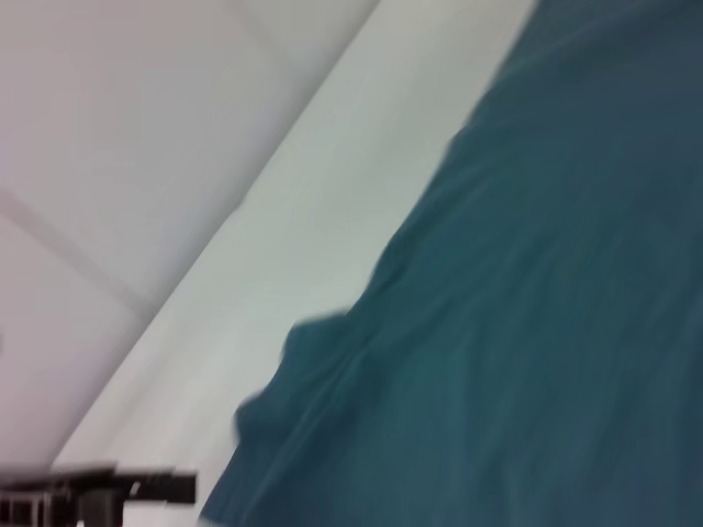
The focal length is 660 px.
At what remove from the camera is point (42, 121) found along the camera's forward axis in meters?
0.750

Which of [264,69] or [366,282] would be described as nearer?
[366,282]

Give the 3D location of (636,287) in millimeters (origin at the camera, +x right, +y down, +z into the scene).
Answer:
(154, 12, 372)

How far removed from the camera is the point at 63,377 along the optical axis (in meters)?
0.796

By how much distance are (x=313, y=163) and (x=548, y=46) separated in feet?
1.049

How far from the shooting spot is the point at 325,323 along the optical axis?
0.557 meters

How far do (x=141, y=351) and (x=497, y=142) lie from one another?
495 mm

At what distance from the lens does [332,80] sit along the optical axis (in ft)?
3.079

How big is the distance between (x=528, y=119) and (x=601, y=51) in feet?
0.245

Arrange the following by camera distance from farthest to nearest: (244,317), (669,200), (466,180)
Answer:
(244,317) > (466,180) > (669,200)

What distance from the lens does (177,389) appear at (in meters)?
0.676

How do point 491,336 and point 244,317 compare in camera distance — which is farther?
point 244,317

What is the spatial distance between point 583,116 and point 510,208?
0.089 metres

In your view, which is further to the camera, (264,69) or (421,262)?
(264,69)

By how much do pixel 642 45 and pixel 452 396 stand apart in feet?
1.000

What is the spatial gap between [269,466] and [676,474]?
0.938ft

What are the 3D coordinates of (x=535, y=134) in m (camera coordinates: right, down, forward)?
(0.139, -0.103, 0.525)

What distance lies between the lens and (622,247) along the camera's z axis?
0.397 metres

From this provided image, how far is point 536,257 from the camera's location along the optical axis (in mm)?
439

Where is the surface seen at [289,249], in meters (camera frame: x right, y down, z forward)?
(-0.073, -0.017, 0.698)

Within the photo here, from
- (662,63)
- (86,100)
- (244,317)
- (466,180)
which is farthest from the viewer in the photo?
(86,100)

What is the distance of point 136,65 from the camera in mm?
815

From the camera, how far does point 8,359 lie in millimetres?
749
